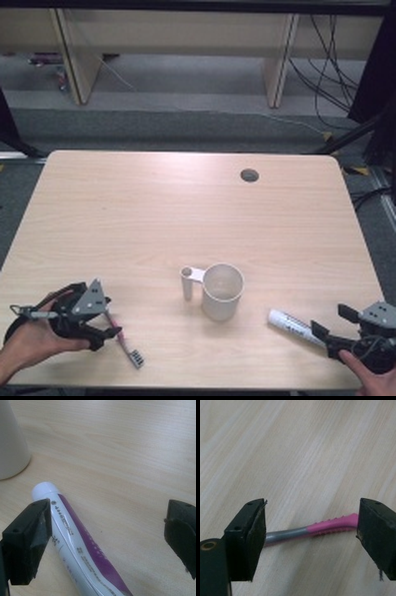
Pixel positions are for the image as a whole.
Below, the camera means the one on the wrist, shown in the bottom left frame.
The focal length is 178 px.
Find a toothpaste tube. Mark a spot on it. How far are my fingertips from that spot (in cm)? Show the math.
Where the fingertips would meet: pixel (105, 511), depth ≈ 11.2 cm
Toothpaste tube: pixel (77, 536), depth ≈ 13.3 cm
Ahead = object depth − fingertip depth = 13.3 − 11.2 = 2.1 cm
Right of the fingertips ≈ -2.0 cm
Down from the fingertips ≈ 2.0 cm
Distance = √(ahead² + right² + down²) = √(2.1² + (-2.0)² + 2.0²) = 3.5 cm
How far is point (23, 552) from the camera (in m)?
0.07
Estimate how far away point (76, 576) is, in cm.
11.6
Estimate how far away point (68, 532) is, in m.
0.13
